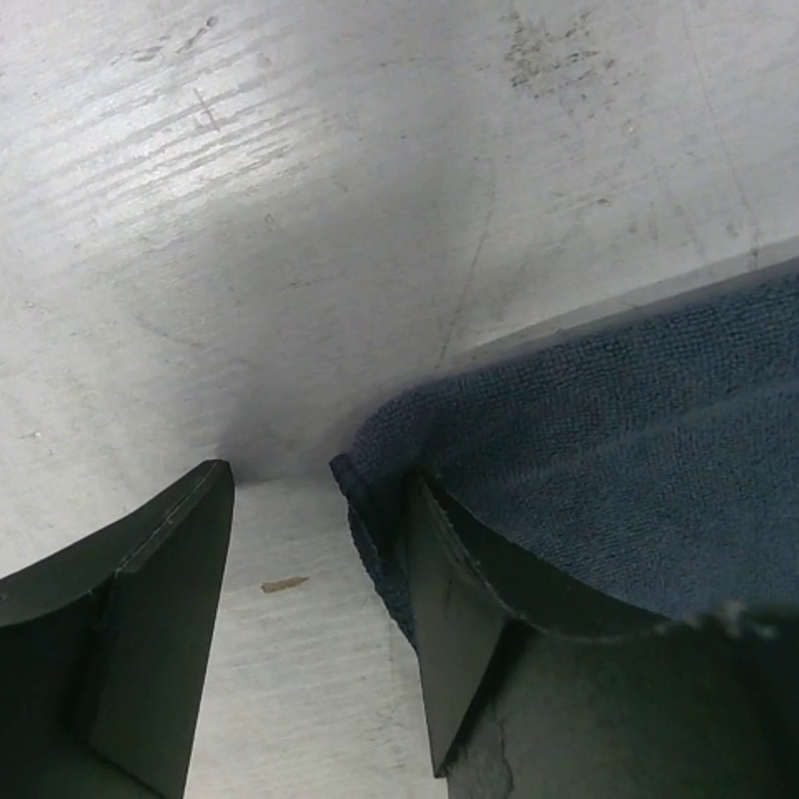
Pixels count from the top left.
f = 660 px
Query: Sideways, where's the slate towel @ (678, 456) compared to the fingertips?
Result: 82 mm to the right, approximately.
